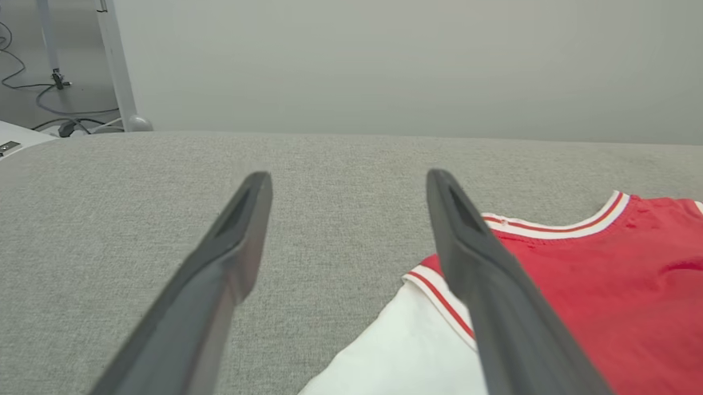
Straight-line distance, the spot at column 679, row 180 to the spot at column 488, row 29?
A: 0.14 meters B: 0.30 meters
B: 0.30 meters
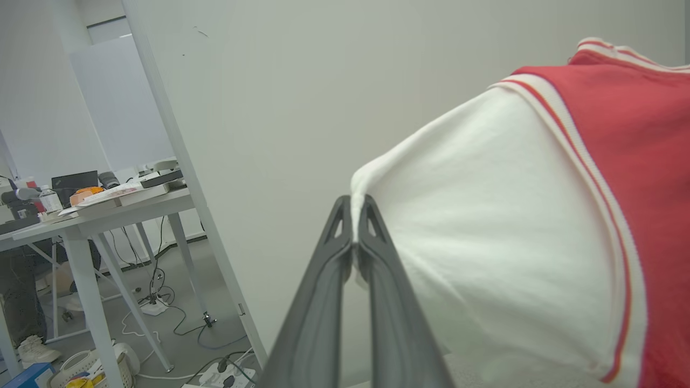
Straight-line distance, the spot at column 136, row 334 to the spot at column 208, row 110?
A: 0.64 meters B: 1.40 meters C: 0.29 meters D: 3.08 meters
B: 1.40 meters
